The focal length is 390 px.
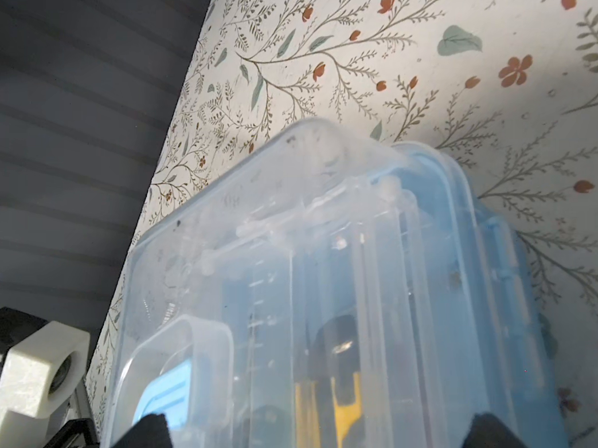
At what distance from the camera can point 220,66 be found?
497 millimetres

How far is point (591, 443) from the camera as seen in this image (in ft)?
0.457

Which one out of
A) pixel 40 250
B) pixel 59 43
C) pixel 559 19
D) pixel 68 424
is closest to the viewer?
pixel 559 19

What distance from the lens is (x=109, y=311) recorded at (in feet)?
2.049

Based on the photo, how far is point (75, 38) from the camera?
54.1 cm

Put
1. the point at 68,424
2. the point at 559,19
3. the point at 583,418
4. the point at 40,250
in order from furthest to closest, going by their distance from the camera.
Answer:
the point at 40,250
the point at 68,424
the point at 559,19
the point at 583,418

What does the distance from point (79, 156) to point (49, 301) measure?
210 mm

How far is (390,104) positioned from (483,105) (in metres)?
0.068

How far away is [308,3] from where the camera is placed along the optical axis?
0.365 m

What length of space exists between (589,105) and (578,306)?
0.083 meters

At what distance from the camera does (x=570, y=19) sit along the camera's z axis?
17.7 cm

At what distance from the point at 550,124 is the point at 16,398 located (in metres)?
0.269

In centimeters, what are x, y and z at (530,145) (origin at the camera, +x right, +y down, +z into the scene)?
(11.2, -3.6, 17.9)

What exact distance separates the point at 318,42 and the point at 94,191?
42.9 cm

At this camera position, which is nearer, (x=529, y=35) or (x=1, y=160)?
(x=529, y=35)

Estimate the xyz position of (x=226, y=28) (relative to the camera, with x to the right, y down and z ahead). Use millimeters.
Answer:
(-93, -241, 509)

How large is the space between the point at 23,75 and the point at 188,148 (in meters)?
0.232

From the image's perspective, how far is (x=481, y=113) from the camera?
0.203 m

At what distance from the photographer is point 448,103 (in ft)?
0.723

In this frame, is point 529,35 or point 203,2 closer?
point 529,35

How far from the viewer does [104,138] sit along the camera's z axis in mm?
590

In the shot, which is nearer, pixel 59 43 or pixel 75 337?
pixel 75 337

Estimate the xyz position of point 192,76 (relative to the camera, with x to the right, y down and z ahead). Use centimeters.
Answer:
(-15.3, -20.1, 56.8)
